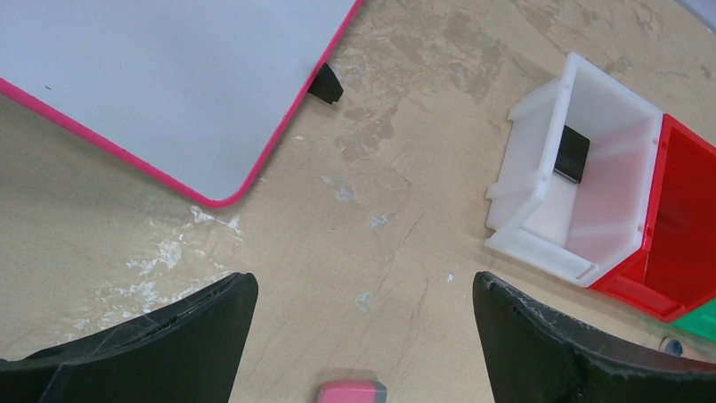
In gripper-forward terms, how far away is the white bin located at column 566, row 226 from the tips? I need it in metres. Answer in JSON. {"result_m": 0.187}
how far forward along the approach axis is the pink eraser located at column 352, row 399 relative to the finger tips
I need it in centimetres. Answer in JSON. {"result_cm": 1.2}
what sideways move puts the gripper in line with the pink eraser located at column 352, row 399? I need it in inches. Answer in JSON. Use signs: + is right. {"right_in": -0.6}
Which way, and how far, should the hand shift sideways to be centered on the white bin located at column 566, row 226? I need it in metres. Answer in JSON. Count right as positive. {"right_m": 0.207}
